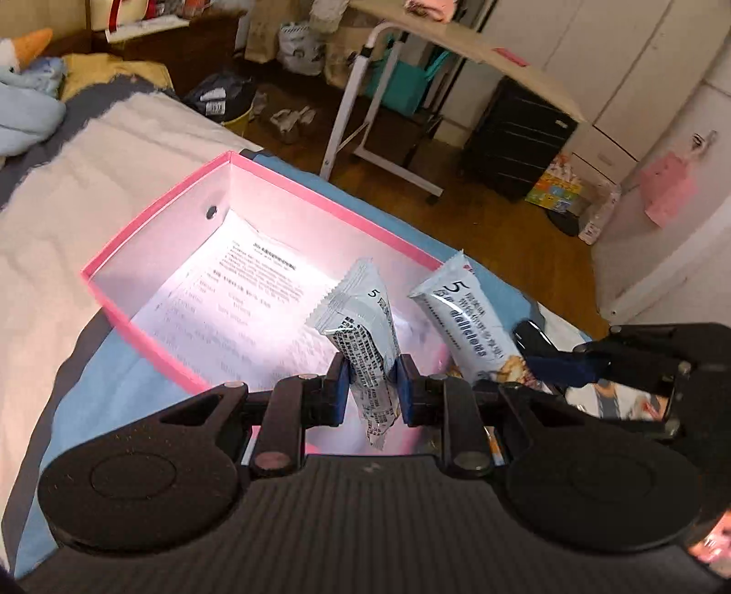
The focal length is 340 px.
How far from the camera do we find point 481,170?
4.647ft

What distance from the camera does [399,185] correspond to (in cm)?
128.1

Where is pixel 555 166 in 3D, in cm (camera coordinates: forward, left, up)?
(141.7, -90.1, 55.8)

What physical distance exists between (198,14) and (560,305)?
1612mm

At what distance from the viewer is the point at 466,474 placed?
5.8cm

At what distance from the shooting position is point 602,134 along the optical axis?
1.251m

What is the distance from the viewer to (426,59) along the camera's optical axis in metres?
1.342

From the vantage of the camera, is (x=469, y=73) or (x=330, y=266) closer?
(x=330, y=266)

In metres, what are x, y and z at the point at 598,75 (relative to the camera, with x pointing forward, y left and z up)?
(1.048, -1.019, 0.918)

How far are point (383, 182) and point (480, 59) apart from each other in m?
0.696

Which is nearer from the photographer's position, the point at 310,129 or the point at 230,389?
the point at 230,389

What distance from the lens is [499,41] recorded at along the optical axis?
1.116 meters

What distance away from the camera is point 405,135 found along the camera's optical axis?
57.93 inches

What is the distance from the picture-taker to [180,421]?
7.7cm

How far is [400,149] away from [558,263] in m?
0.861

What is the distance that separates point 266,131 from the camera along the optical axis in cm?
122.3

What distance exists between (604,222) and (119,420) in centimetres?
193.3

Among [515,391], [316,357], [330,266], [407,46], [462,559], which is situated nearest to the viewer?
[462,559]

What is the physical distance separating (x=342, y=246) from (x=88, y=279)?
0.824 ft

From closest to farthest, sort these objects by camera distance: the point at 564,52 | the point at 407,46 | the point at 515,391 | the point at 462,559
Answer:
1. the point at 462,559
2. the point at 515,391
3. the point at 564,52
4. the point at 407,46

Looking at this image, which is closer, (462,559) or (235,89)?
(462,559)

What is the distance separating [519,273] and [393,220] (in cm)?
90.8

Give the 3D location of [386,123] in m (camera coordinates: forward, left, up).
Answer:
(1.486, -0.078, 0.745)
